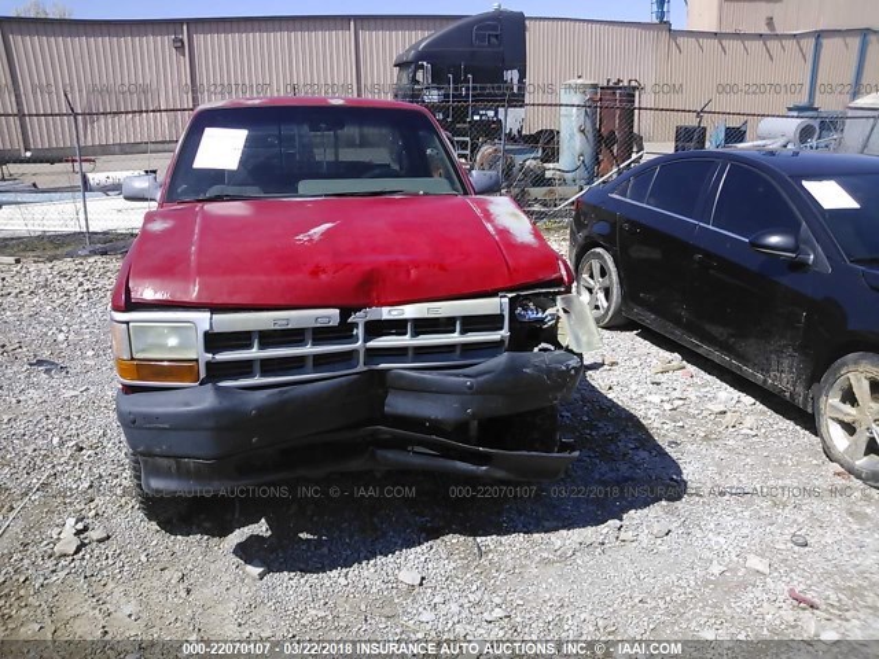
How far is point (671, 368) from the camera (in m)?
5.37
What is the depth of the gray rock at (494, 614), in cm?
284.4
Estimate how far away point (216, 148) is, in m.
4.07
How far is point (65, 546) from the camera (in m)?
3.21
